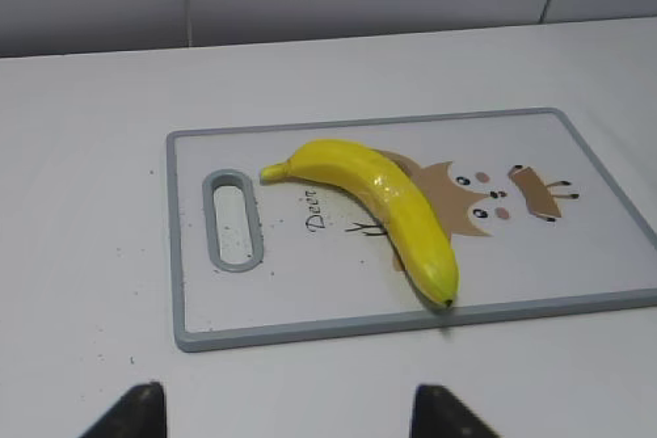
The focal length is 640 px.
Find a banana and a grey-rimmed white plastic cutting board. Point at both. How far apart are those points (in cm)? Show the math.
Banana: pixel (348, 165), depth ≈ 49.7 cm
Grey-rimmed white plastic cutting board: pixel (578, 255), depth ≈ 47.9 cm
Gap across the image ≈ 18.2 cm
Depth gap = 49.7 − 47.9 = 1.8 cm
Total distance = √(gap across the image² + depth gap²) = √(18.2² + 1.8²) = 18.3 cm
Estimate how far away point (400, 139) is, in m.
0.566
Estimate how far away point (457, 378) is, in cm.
41.2
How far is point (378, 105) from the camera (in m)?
0.605
